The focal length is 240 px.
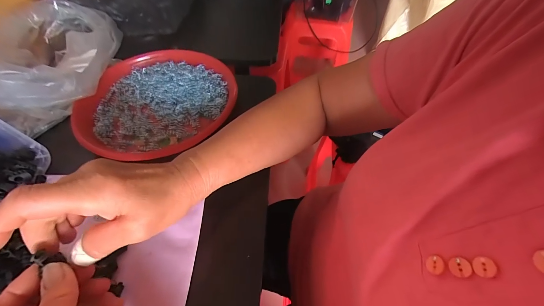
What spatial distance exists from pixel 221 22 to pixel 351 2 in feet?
2.104

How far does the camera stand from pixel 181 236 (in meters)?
0.272

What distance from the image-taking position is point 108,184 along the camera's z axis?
171 millimetres

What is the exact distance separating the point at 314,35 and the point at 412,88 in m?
1.064

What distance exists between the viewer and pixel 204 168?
23.8 cm

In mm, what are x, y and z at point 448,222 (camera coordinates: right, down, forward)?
(125, 49, 172)

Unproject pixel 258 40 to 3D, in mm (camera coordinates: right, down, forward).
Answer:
(-64, -534, 1153)

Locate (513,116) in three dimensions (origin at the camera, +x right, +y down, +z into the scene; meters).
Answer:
(0.152, -0.023, 0.153)

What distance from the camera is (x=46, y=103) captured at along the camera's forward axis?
1.042 ft

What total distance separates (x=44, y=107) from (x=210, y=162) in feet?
0.849

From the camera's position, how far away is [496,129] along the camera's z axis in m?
0.158

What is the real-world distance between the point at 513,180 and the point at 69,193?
0.284 m

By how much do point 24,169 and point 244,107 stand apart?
1.103 ft

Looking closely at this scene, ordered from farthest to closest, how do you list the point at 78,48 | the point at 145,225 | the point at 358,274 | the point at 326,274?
the point at 78,48 > the point at 326,274 > the point at 358,274 > the point at 145,225

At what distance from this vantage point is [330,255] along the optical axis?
29.3cm

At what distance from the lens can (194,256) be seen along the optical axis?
10.23 inches

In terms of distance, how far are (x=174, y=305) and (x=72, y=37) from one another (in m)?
0.426

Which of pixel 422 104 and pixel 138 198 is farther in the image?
pixel 422 104

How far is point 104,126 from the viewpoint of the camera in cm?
36.4

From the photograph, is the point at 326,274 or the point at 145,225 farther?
the point at 326,274

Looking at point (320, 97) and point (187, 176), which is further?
point (320, 97)

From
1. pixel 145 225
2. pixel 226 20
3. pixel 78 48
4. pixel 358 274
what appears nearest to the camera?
pixel 145 225

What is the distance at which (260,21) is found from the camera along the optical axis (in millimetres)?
1011
